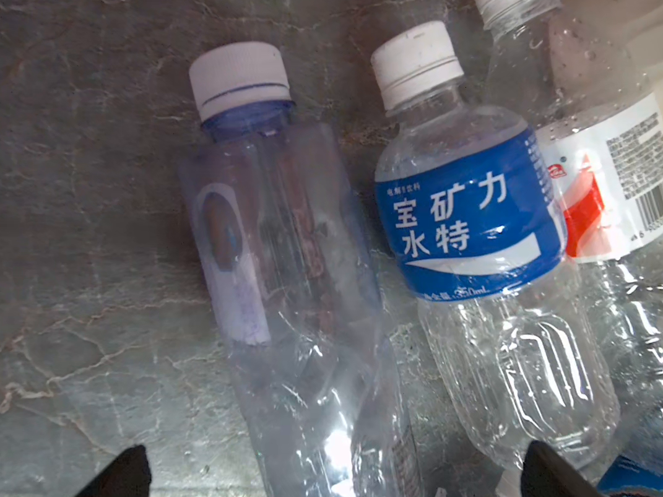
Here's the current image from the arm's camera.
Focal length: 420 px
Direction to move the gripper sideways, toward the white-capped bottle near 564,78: right.
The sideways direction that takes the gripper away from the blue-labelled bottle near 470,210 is left.
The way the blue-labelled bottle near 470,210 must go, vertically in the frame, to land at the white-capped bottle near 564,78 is up.
